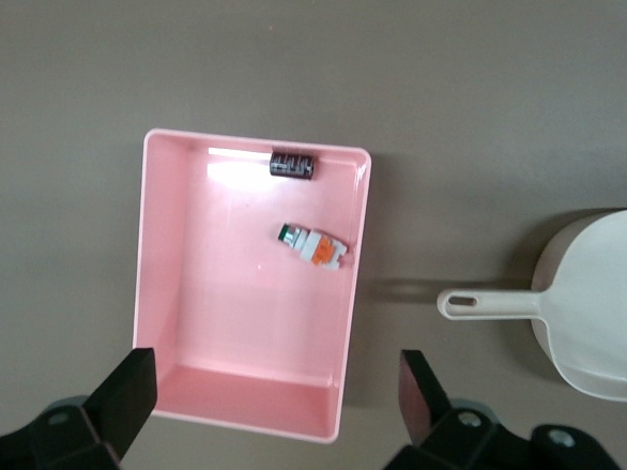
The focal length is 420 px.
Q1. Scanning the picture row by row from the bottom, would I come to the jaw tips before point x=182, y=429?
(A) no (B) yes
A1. (A)

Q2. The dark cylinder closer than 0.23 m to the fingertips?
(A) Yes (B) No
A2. (B)

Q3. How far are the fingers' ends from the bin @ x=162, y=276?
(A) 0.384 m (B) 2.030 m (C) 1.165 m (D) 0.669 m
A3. (A)

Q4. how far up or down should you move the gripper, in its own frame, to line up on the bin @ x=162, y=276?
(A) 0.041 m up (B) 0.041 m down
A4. (B)

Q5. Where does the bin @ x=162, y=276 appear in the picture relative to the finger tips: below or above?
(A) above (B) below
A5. (A)

